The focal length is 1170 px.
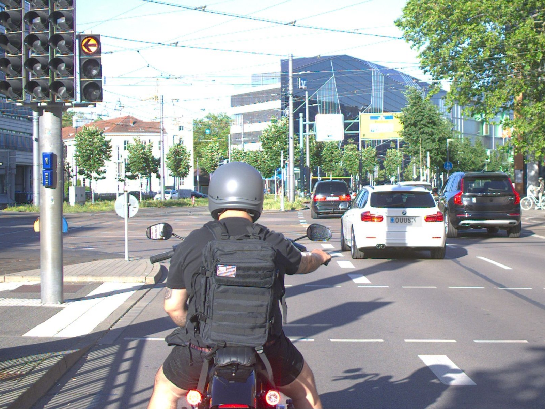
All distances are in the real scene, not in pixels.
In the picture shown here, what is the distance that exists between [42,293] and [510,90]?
172ft

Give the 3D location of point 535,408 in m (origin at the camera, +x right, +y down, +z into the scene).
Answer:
(1.81, 1.39, 8.04)

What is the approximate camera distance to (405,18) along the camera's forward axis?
7089 cm

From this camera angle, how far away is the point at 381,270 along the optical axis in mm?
20004

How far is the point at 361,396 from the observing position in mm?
8445

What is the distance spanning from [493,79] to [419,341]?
59118 mm

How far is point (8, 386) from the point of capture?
315 inches

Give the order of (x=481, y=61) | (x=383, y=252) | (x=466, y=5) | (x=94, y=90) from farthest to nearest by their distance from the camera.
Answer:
(x=481, y=61) → (x=466, y=5) → (x=383, y=252) → (x=94, y=90)

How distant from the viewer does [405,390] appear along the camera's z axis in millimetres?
8778

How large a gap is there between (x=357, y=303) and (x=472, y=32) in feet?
177

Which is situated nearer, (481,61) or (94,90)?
(94,90)

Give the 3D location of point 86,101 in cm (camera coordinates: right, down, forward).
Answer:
(-218, -120, 1372)

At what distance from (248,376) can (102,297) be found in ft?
34.6

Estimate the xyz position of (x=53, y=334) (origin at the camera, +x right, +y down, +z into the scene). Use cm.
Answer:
(-212, 126, 1136)

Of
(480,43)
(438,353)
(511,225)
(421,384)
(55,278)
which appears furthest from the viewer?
(480,43)

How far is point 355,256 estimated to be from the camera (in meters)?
23.7

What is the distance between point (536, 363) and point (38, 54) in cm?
718

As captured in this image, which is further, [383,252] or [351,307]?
[383,252]

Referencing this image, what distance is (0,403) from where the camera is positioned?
24.6 feet

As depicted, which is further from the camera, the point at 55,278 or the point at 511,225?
the point at 511,225

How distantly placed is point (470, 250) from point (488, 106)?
147 feet

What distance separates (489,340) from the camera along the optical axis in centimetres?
1149

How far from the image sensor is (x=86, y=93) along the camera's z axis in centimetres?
1370
